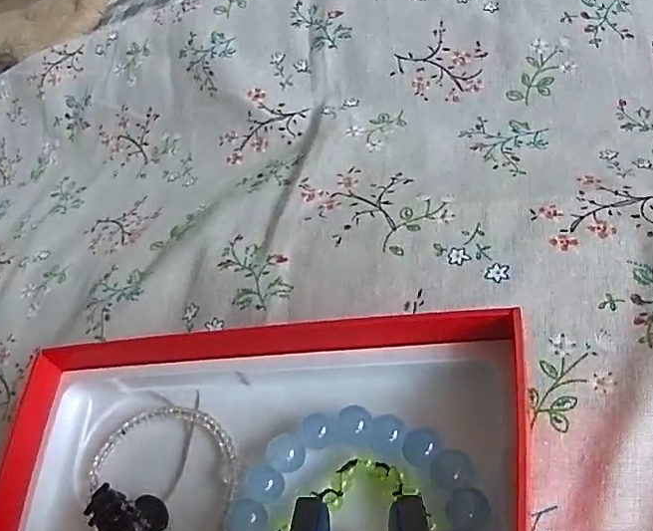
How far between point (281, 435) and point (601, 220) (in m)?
0.16

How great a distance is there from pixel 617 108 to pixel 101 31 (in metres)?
0.38

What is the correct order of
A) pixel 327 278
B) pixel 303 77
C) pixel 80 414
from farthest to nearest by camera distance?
pixel 303 77 > pixel 327 278 > pixel 80 414

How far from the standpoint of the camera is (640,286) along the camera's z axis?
21.4 centimetres

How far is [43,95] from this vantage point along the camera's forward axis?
459mm

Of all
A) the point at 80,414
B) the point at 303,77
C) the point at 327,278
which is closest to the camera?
the point at 80,414

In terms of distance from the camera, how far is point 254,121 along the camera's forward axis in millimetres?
376

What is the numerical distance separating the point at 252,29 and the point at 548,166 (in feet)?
0.74

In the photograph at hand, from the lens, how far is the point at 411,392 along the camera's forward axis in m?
0.17

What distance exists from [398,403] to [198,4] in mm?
357

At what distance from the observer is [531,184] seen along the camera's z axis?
0.878 ft

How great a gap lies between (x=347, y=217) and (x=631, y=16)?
0.21 meters

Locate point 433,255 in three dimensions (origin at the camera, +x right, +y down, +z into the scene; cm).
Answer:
(4.4, -0.4, 25.1)

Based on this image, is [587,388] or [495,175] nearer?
[587,388]

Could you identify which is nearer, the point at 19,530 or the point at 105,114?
the point at 19,530

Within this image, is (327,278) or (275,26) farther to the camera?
(275,26)

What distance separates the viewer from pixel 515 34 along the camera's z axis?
329mm

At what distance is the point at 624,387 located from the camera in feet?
0.63

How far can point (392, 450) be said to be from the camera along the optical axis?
16.4 cm

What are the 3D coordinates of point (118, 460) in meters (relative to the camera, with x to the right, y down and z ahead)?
(-0.076, 0.068, 0.205)

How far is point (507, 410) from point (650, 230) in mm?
120

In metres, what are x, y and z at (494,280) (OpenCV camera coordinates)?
(0.065, 0.005, 0.235)

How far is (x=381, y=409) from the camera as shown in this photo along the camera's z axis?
175 millimetres
